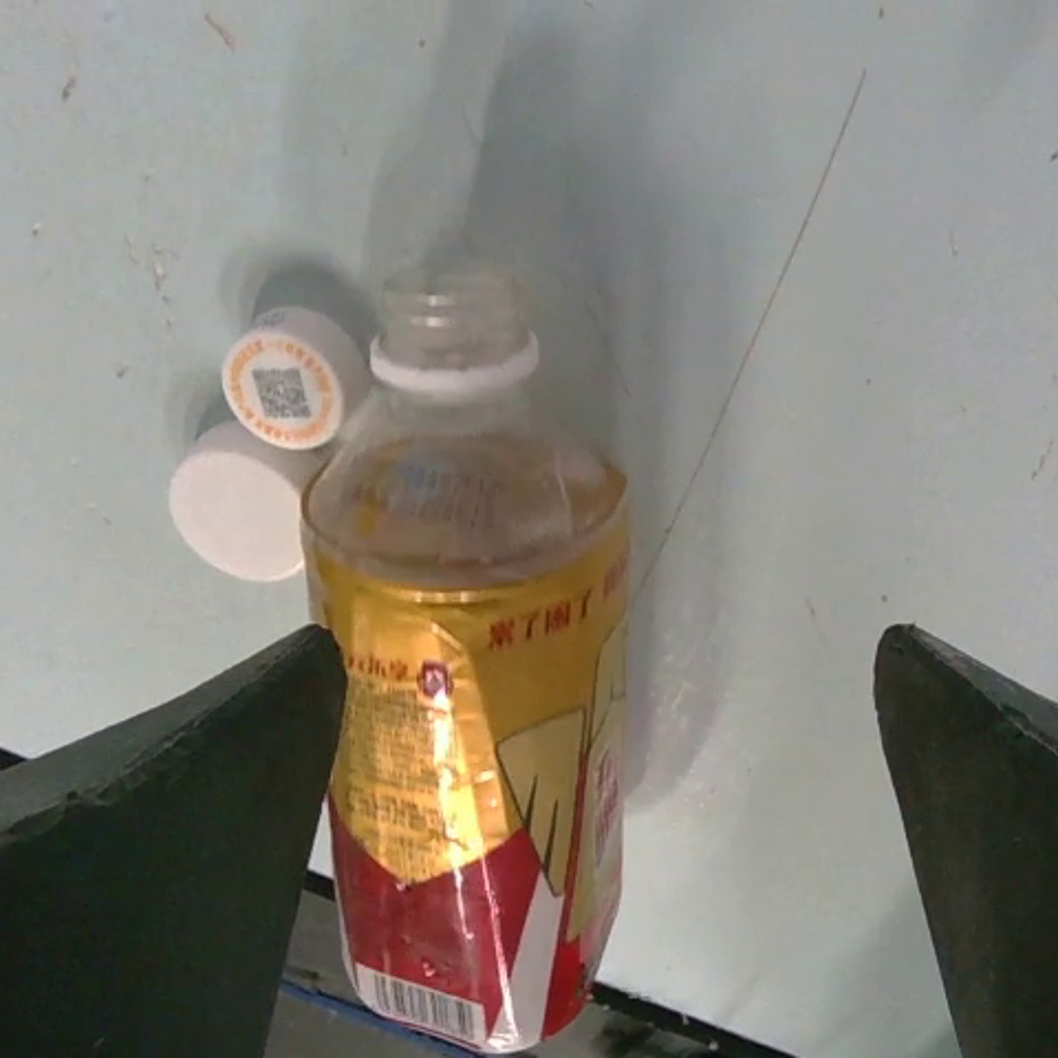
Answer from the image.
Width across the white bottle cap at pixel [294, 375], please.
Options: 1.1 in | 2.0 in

1.1 in

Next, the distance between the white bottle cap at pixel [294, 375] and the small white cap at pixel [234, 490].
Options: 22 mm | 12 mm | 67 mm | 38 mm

38 mm

